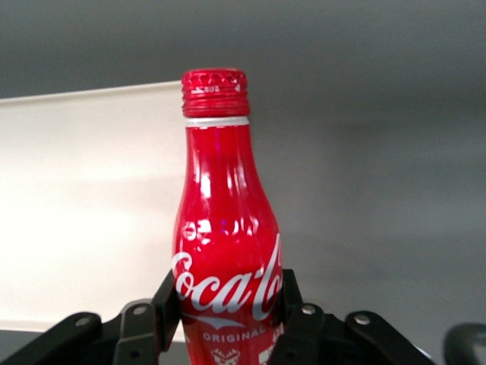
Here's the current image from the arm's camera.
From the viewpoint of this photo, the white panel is 31.4 centimetres away.
